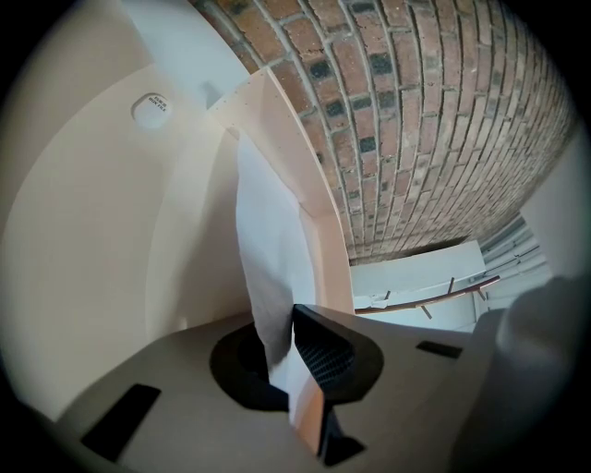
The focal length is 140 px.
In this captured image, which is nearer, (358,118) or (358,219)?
(358,118)

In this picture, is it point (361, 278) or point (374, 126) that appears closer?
point (374, 126)

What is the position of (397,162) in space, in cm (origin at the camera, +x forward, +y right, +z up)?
(31.7, 30.5, 21.6)

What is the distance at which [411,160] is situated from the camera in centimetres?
30.1

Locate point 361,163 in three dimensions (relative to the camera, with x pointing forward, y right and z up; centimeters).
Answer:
(33.8, 19.4, 20.6)

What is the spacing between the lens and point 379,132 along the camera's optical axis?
253 millimetres

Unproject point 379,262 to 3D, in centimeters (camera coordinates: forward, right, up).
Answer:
(96.3, 68.1, -19.9)

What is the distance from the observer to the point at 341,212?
1.803 feet

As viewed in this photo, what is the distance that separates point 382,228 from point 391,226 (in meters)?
0.051

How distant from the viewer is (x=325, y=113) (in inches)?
9.12

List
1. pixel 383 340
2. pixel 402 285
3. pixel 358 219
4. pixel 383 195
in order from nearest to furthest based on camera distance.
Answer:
pixel 383 340
pixel 383 195
pixel 358 219
pixel 402 285

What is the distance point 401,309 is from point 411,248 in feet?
1.910

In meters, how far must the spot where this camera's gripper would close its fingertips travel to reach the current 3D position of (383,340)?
0.071

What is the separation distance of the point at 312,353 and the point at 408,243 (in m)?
1.108

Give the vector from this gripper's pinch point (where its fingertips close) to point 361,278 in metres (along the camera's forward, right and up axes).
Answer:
(0.874, 0.529, -0.266)

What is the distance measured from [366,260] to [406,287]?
0.406 meters

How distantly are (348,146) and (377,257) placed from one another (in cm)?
105.8

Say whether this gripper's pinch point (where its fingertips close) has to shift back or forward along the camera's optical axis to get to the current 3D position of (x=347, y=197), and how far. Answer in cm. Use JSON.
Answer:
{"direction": "forward", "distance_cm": 35.6}

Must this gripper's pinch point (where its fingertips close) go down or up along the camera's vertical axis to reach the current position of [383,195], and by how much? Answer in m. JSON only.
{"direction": "up", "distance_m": 0.206}

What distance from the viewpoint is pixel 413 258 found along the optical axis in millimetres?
855

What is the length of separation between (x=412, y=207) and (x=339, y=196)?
355 mm

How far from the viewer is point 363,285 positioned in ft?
3.150

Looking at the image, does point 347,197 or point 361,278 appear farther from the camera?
point 361,278

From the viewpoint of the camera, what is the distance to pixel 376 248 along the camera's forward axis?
91.3 centimetres

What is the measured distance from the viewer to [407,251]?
0.978 meters

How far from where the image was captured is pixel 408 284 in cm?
81.4

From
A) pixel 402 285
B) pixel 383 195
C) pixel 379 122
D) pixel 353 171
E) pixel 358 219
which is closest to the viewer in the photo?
pixel 379 122
